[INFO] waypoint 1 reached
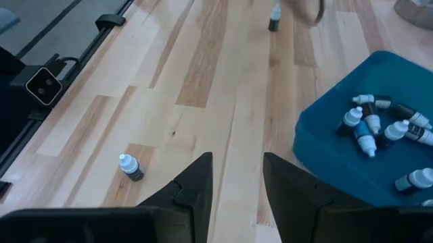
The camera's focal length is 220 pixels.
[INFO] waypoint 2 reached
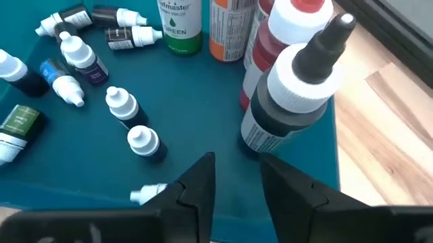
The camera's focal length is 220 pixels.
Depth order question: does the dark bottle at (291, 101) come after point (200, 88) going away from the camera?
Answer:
no
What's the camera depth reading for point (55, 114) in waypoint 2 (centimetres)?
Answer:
18.0 cm from the camera.
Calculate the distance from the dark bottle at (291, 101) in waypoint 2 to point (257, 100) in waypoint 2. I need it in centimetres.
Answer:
Approximately 1.9 cm.
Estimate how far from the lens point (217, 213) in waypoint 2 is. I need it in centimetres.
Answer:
Depth: 15.5 cm.
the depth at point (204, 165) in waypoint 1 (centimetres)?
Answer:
9.0 cm from the camera.
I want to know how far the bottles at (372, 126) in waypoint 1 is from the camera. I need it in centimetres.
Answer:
The bottles at (372, 126) in waypoint 1 sits about 28.3 cm away.
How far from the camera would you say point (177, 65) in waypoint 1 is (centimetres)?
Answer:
Roughly 38.4 cm from the viewpoint.
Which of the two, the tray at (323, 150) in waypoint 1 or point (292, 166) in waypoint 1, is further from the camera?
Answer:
The tray at (323, 150) in waypoint 1 is further.
